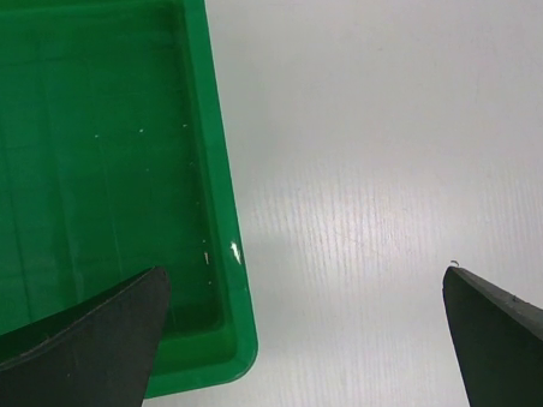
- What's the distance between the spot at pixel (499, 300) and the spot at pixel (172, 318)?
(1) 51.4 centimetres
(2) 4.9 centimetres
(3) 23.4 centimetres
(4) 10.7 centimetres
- 3
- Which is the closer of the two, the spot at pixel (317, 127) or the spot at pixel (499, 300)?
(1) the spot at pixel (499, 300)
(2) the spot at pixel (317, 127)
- 1
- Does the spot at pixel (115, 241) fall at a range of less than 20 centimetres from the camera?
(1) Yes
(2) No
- 2
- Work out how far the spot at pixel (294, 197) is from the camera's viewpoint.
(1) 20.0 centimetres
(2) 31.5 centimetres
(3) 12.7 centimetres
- 2
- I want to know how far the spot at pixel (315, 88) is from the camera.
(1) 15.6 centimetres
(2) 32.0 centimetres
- 2
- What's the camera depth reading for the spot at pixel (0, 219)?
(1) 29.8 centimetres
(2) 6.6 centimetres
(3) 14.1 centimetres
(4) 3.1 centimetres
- 1
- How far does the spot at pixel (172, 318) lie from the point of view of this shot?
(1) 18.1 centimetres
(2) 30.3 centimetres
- 2
